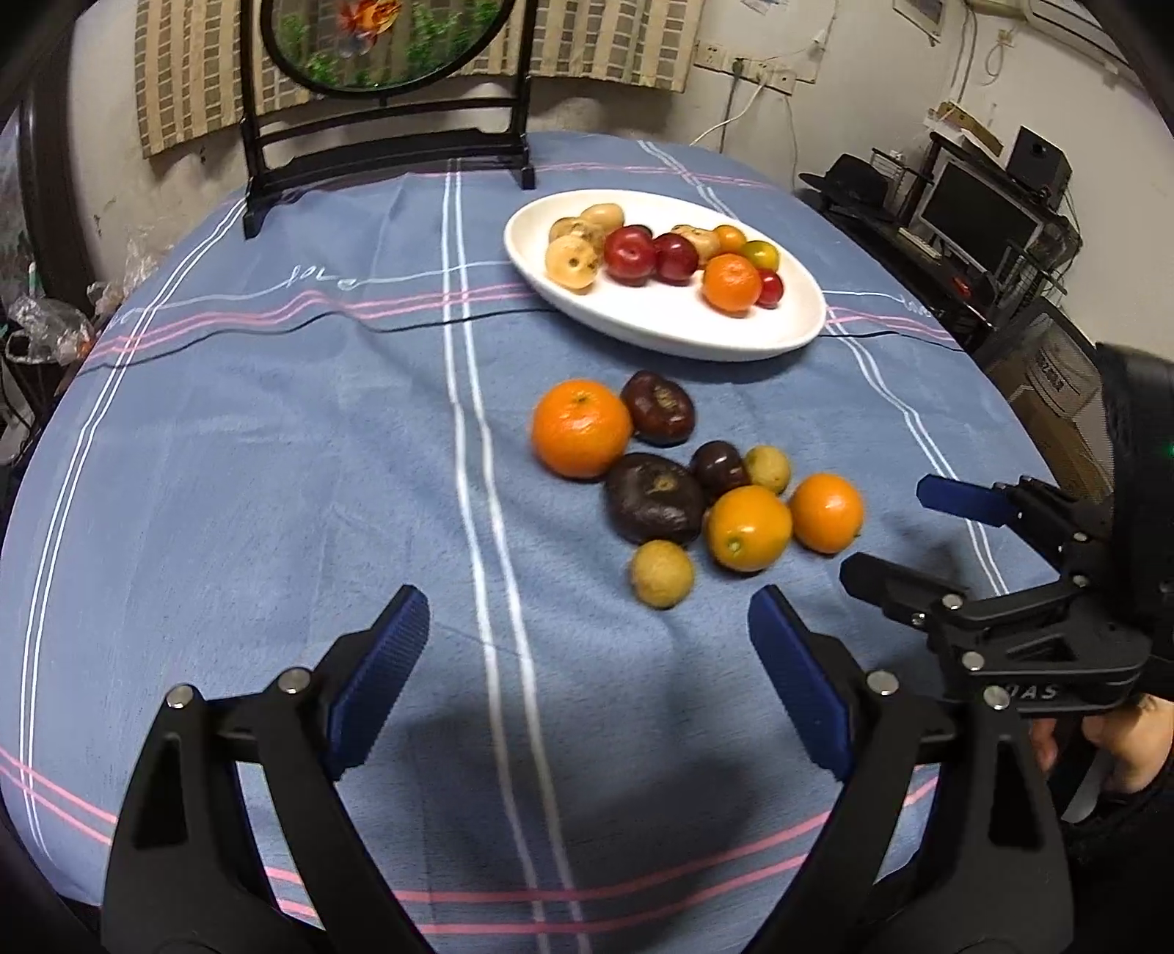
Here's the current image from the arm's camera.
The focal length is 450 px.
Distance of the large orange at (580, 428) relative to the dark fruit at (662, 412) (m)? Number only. 0.054
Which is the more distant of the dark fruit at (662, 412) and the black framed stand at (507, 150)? black framed stand
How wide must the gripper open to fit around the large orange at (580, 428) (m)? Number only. 0.045
